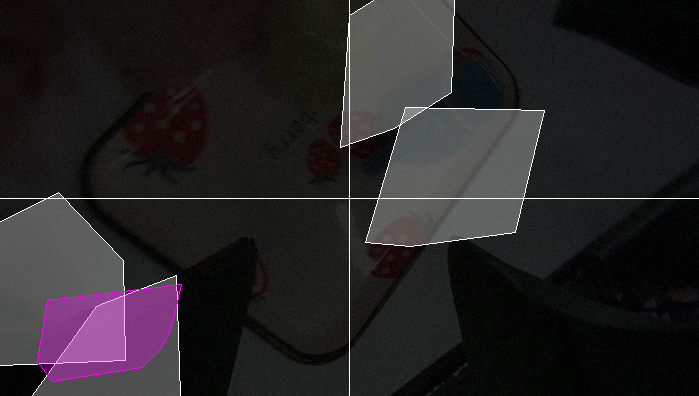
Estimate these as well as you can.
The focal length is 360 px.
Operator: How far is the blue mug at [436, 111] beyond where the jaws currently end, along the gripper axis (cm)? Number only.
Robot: 13.0
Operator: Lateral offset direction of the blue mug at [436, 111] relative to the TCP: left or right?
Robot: right
